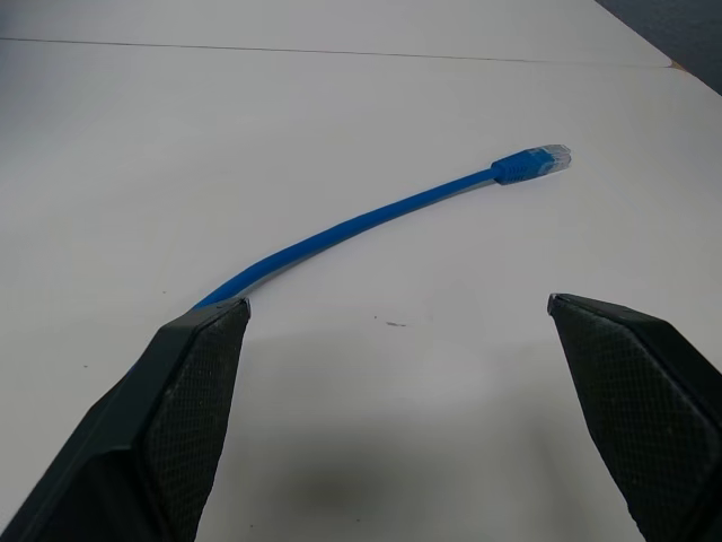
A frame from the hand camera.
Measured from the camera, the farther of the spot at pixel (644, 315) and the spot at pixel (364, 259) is the spot at pixel (364, 259).
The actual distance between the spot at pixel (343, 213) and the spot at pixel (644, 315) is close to 4.7 inches.
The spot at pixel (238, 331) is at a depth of 3.8 inches.
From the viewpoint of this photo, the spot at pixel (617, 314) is 3.1 inches away.
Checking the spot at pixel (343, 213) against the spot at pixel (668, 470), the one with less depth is the spot at pixel (668, 470).
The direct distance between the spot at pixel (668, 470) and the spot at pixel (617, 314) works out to 1.0 inches.
